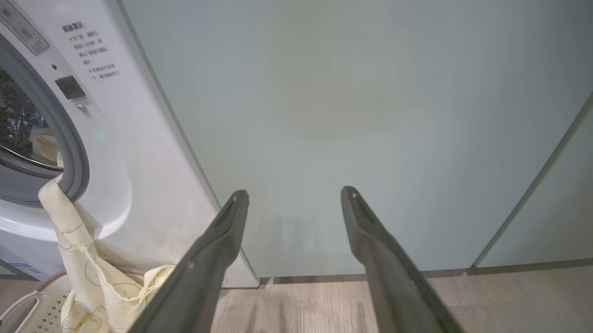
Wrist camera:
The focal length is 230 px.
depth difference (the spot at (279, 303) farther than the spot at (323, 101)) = 0.279 metres
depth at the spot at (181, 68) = 0.193 metres
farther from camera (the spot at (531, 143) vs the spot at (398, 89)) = the spot at (531, 143)
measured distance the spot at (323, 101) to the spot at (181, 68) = 0.129 metres
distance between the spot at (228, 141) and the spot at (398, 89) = 0.175 metres
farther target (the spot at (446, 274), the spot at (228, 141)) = the spot at (446, 274)
